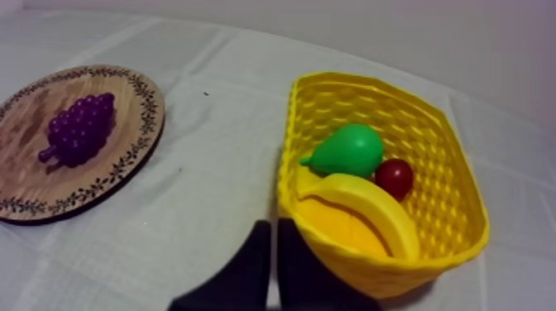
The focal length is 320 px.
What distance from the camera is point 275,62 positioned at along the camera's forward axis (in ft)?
1.775

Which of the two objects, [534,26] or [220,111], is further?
[534,26]

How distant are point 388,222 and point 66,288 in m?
0.315

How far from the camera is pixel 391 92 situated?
0.345 meters

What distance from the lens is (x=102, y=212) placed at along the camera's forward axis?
0.939ft

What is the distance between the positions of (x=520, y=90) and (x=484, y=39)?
0.155 metres

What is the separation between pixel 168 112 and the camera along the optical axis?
0.410 meters

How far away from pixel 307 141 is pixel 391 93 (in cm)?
11.1

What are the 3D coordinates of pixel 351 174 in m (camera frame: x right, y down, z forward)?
(0.069, 0.019, 0.341)

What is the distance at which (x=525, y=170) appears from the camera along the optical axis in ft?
1.491

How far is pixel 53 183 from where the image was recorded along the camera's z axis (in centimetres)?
29.2

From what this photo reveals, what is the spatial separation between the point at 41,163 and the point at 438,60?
70.2cm

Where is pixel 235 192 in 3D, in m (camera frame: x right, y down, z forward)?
(-0.055, 0.037, 0.335)

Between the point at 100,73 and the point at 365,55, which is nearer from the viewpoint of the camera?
the point at 100,73

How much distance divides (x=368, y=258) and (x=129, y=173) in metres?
0.268

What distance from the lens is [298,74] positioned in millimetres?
526

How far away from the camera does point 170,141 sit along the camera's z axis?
0.374 m

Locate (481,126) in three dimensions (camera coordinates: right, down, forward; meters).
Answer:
(0.365, -0.056, 0.523)

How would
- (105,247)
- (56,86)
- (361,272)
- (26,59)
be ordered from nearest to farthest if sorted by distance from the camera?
(361,272) < (105,247) < (56,86) < (26,59)

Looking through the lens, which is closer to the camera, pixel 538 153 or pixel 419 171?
pixel 419 171

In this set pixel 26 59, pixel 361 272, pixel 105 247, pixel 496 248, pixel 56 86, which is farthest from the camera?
pixel 26 59

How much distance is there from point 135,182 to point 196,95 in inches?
6.79

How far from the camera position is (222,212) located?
0.316 m
